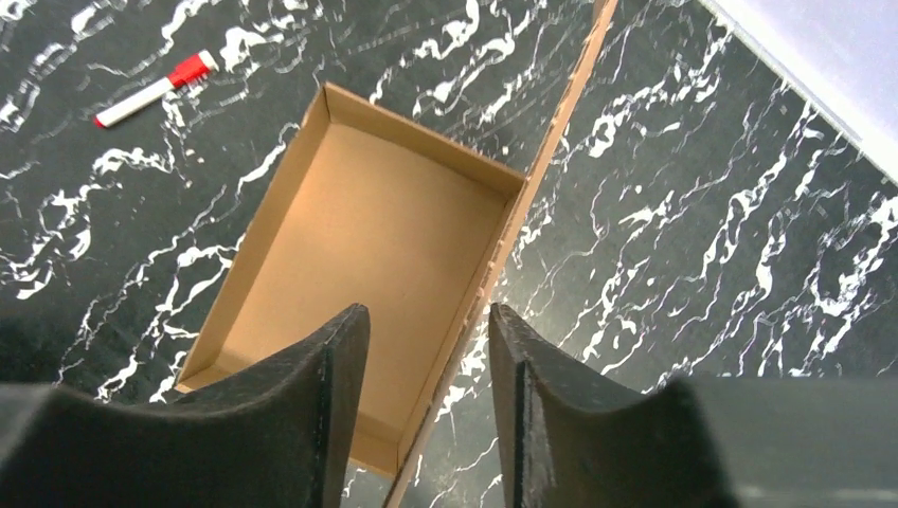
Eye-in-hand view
1. Would taping a card over the right half of the image leave the red-capped white marker at (197, 66) mostly uncovered?
yes
2. Imagine wiping the image blank with a sideways stroke beginning at the left border. Does the red-capped white marker at (197, 66) vanish ahead of the centre point?
yes
